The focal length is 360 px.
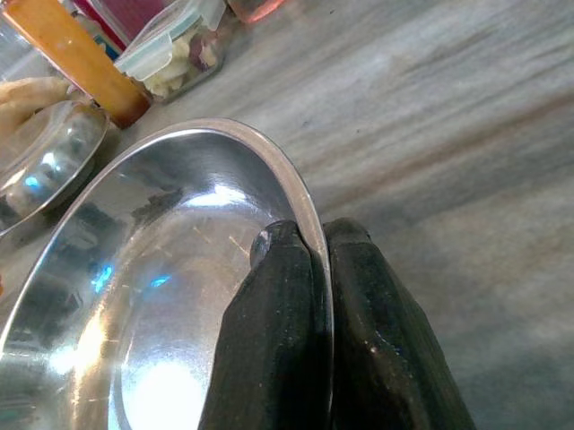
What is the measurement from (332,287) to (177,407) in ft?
0.30

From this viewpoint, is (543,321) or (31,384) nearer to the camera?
(543,321)

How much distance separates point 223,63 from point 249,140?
8.96 inches

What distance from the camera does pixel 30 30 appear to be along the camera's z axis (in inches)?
13.01

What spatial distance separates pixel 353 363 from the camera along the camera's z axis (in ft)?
0.20

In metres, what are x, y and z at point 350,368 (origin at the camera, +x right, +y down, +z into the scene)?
(0.010, 0.026, 0.060)

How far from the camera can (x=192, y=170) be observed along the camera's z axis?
15.4cm

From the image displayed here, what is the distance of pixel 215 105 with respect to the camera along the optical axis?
27.4 cm

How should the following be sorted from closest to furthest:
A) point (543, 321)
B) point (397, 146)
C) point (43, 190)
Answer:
point (543, 321) → point (397, 146) → point (43, 190)

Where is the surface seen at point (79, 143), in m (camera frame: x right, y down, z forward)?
(-0.184, -0.059, 0.318)

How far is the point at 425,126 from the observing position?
141mm

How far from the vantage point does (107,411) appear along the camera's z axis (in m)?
0.15

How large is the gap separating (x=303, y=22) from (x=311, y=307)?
0.27 metres

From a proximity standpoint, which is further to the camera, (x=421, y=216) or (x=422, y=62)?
(x=422, y=62)

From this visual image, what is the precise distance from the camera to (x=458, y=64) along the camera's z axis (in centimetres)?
15.2

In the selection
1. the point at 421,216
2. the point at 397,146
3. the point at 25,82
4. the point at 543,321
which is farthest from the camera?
the point at 25,82

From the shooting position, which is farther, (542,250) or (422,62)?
(422,62)

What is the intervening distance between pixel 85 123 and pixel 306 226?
31.7 cm

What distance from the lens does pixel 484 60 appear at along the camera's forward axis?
14.5cm

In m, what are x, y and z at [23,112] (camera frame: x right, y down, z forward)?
(-0.303, -0.112, 0.415)

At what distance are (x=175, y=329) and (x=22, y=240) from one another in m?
0.27

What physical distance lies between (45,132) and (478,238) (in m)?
0.34

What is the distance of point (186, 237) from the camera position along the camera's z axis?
0.17 meters
